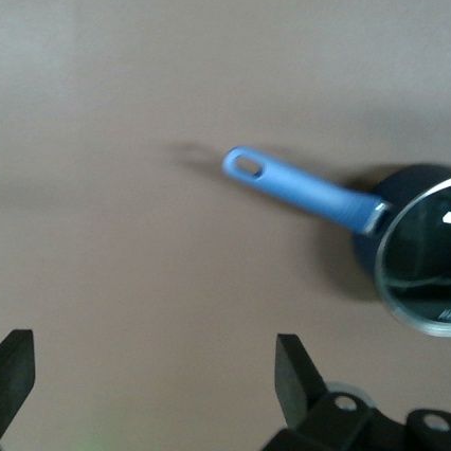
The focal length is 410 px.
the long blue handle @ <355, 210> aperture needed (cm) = 3
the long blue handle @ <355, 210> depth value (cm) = 39
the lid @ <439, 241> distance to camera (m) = 0.41
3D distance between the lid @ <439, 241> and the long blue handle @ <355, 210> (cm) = 10
